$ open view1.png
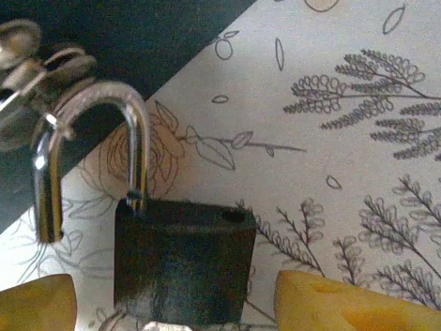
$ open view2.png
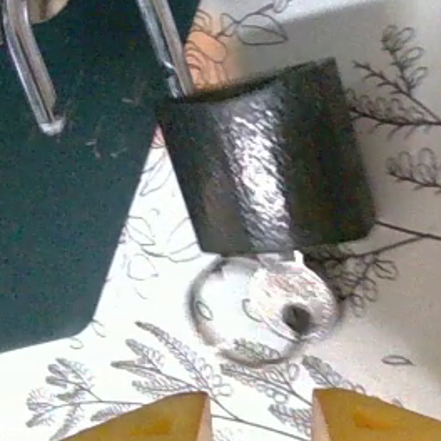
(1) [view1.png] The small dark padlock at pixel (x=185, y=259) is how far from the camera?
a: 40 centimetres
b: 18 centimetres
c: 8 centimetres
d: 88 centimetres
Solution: c: 8 centimetres
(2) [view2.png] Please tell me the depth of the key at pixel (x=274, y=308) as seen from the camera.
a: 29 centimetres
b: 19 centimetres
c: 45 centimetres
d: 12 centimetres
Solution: d: 12 centimetres
